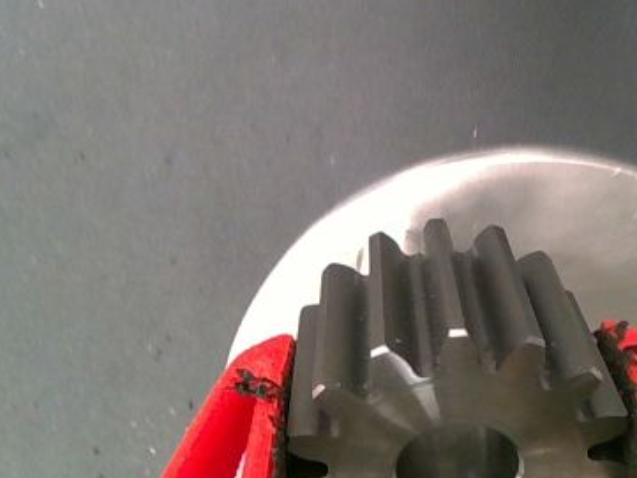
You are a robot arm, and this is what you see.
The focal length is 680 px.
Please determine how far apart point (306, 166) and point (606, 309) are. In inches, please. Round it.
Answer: 3
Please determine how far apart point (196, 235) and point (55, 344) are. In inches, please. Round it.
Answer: 2
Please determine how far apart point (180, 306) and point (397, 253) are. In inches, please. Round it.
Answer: 3
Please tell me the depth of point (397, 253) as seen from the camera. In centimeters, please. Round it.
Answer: 10
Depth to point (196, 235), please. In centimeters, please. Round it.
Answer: 16
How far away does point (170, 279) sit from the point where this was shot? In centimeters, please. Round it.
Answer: 17
